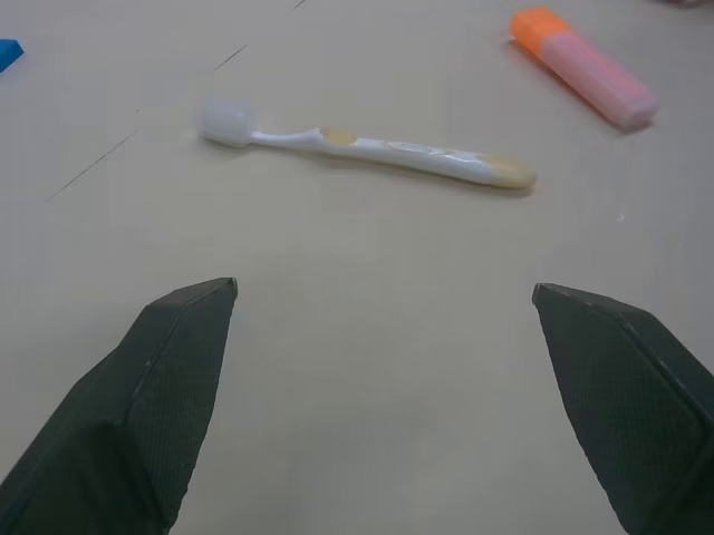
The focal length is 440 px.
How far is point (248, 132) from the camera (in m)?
0.252
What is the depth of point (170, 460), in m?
0.066
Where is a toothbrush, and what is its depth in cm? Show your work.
Position in the image: (379, 153)
Endpoints: (200, 118), (532, 185)
Size in pixels = sqrt((532 - 200)^2 + (185 - 118)^2) = 339 px
Physical size: about 18.7 cm
Depth = focal length * physical size / size in pixels = 440 * 18.7 / 339 = 24.3 cm
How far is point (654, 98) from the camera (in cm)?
24.6
